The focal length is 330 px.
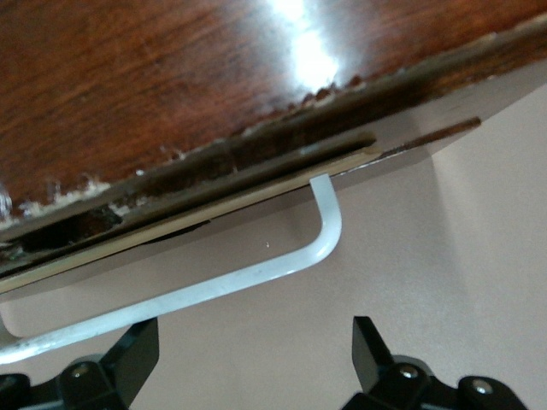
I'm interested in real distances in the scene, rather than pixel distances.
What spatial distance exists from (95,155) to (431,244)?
0.254m

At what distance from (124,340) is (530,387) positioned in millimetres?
290

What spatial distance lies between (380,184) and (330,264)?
3.03 inches

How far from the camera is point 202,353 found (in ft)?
0.933

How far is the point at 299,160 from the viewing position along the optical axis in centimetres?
10.2

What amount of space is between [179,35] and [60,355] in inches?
13.45

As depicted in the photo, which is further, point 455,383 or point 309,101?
point 455,383

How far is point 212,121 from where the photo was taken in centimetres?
7.0

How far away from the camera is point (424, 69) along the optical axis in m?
0.067

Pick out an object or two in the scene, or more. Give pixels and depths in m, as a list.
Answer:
- white handle [282,260]: 0.120 m

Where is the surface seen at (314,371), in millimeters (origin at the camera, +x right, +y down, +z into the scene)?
(31, 134, 271)

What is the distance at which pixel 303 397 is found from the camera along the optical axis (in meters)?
0.271

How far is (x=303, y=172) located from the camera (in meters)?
0.115

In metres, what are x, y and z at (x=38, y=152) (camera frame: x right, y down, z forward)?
(-0.054, -0.013, 0.075)

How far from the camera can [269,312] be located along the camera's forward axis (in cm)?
27.8

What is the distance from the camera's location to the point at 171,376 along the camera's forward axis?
287mm

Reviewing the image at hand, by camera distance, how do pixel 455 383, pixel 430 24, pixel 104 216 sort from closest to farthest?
pixel 430 24 → pixel 104 216 → pixel 455 383

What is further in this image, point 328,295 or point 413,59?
point 328,295
